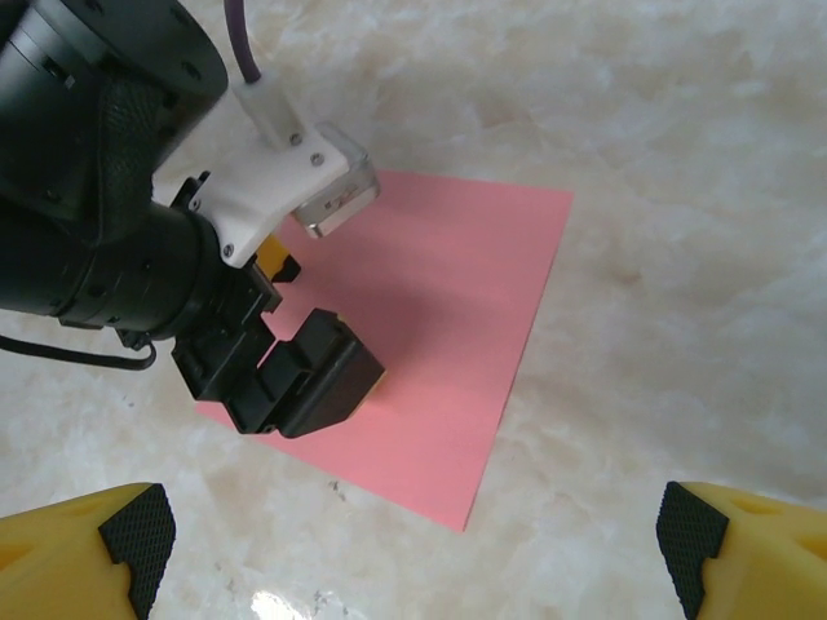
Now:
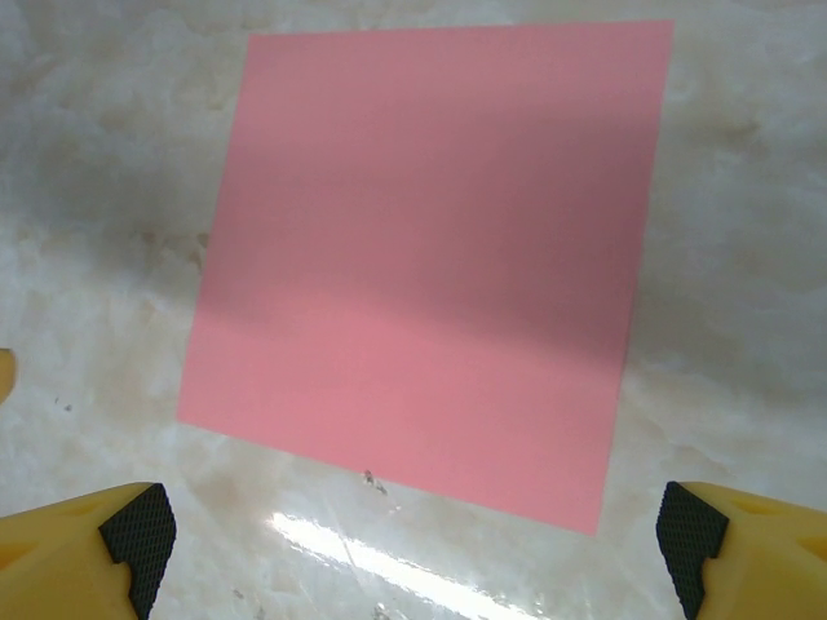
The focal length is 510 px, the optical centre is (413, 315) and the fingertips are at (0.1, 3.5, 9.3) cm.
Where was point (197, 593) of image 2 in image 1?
[187, 561]
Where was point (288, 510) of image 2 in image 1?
[270, 505]
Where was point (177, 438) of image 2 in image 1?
[204, 438]
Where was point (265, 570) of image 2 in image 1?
[243, 549]
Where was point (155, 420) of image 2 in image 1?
[192, 423]
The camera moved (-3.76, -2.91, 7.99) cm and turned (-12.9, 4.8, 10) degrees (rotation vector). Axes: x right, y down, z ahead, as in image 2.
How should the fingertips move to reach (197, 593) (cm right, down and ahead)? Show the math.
In image 1: (187, 561)
Lens distortion: small
With the camera's turn undone = (187, 561) rotated by (12.9, -4.8, -10) degrees = (191, 474)
Parallax in y = 474 - 593 = -119 px
Pixels from centre = 474 - 315 = 159 px
Depth = (focal length · move down - pixels from centre · move ahead) / parallax = (510 · (-2.91) - 159 · 7.99) / (-119) = (-1484.1 - 1270.41) / (-119) = -2754.51 / (-119) = 23.1 cm
Right of the camera ≈ -9.9 cm
Down from the camera ≈ 12.8 cm
Offset = (right, down, depth) - fingertips = (-9.9, 12.8, 23.1) - (0.1, 3.5, 9.3) = (-10.0, 9.3, 13.8) cm
Between the fingers? no
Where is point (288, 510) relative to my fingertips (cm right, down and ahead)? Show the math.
In image 1: (270, 505)
Lens distortion: small
With the camera's turn undone = (270, 505) rotated by (12.9, -4.8, -10) degrees = (258, 410)
Parallax in y = 410 - 510 = -100 px
Pixels from centre = 410 - 315 = 95 px
Depth = (focal length · move down - pixels from centre · move ahead) / parallax = (510 · (-2.91) - 95 · 7.99) / (-100) = (-1484.1 - 759.05) / (-100) = -2243.15 / (-100) = 22.4 cm
Right of the camera = (x - centre x) · depth / focal length = (288 - 413) · 22.4 / 510 = -5.5 cm
Down from the camera = (y - centre y) · depth / focal length = (510 - 315) · 22.4 / 510 = 8.6 cm
Offset = (right, down, depth) - fingertips = (-5.5, 8.6, 22.4) - (0.1, 3.5, 9.3) = (-5.6, 5.1, 13.1) cm
Between the fingers? no
